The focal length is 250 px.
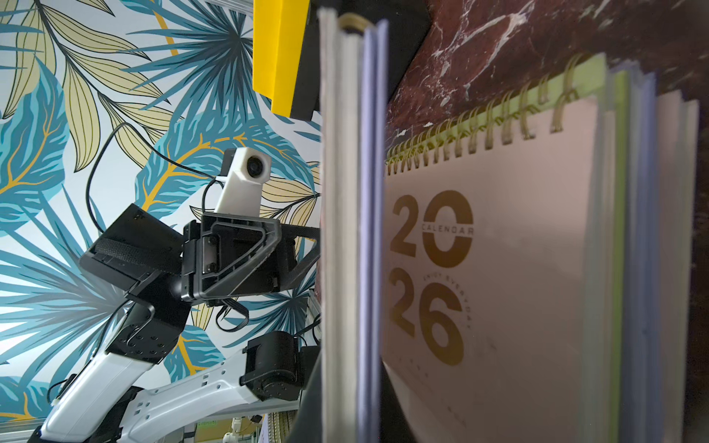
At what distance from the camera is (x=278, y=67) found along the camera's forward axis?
27.6 cm

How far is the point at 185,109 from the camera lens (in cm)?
64.7

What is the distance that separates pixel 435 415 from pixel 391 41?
31.2cm

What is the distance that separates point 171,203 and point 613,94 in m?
0.774

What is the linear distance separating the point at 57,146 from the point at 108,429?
0.577 metres

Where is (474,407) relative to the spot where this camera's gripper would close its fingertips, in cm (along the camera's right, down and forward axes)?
(5.3, 2.4, 1.0)

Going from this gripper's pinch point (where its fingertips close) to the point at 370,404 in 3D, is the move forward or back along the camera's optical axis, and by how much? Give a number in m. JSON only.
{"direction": "back", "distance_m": 0.041}

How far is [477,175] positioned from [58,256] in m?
0.857

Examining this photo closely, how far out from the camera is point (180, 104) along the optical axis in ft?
2.109

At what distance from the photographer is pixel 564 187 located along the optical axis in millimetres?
79

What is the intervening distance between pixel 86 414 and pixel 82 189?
0.491 m

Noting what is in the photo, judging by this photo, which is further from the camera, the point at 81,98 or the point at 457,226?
the point at 81,98

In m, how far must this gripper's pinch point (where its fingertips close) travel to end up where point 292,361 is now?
0.346

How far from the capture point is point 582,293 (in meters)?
0.074

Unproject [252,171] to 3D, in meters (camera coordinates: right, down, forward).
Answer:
(-0.100, -0.045, 0.260)

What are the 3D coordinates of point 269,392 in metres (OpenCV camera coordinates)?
(-0.116, 0.241, 0.367)

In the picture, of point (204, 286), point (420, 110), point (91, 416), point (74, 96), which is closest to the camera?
point (204, 286)

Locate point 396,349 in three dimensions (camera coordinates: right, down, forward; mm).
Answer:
(31, 79, 161)

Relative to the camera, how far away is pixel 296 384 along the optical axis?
376 mm

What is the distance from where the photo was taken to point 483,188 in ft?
0.346

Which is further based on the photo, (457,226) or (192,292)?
(192,292)

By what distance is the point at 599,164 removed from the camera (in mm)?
74

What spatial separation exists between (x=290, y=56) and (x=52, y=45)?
2.303 feet

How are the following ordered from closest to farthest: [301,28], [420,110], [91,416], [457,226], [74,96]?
1. [457,226]
2. [301,28]
3. [420,110]
4. [91,416]
5. [74,96]

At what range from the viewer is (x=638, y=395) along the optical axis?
0.085 m

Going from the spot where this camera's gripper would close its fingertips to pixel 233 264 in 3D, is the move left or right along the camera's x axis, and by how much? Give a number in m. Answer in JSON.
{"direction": "left", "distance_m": 0.089}
